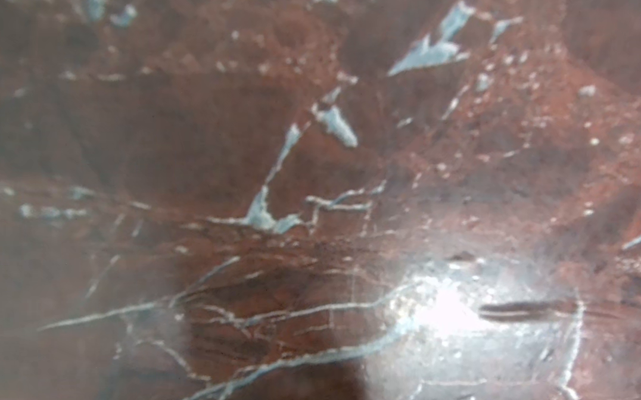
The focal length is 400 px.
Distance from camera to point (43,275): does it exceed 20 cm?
no
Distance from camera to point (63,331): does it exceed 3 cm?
yes
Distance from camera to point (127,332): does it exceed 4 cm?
yes
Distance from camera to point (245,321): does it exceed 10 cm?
no
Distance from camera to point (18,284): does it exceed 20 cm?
no
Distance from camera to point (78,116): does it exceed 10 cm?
no
